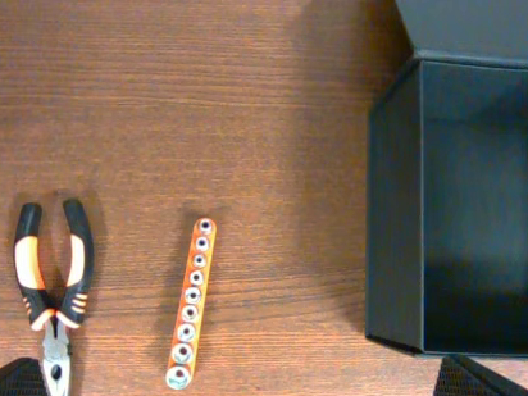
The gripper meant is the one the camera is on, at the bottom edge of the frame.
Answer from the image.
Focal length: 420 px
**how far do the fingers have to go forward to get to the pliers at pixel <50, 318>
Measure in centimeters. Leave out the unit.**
16.2

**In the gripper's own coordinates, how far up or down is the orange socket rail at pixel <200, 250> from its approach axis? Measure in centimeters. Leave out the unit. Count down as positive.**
7.1

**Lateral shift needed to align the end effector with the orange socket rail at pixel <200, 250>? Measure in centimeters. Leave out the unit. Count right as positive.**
-3.0

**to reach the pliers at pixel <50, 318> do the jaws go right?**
no

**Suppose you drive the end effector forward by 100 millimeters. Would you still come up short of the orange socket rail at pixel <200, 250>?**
yes

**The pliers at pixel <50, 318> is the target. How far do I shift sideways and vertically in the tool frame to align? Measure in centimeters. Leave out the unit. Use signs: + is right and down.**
(-13.4, 11.0)

